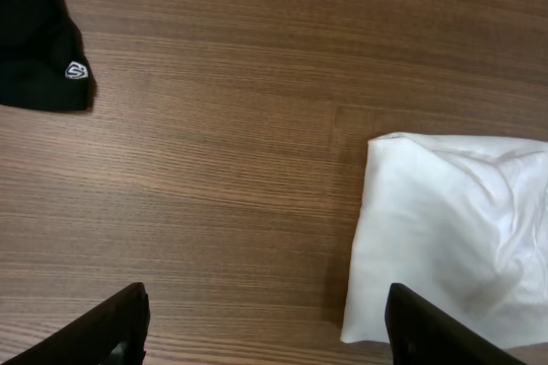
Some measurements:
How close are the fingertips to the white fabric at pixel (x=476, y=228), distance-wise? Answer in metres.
From the fingertips, the distance to the white fabric at pixel (x=476, y=228) comes to 0.264 m.
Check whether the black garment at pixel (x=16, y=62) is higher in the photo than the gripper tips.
Yes.
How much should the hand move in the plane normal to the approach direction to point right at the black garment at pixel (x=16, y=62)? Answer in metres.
The sideways and vertical offset from the gripper's axis to the black garment at pixel (x=16, y=62) is 0.199 m to the left and 0.045 m up.
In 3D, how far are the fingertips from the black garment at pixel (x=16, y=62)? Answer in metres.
The straight-line distance between the gripper tips and the black garment at pixel (x=16, y=62) is 0.286 m.
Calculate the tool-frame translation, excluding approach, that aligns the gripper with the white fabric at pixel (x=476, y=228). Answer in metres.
In the gripper frame, pointing the fingers straight at the white fabric at pixel (x=476, y=228) calls for a shift of 0.181 m to the right and 0.090 m down.
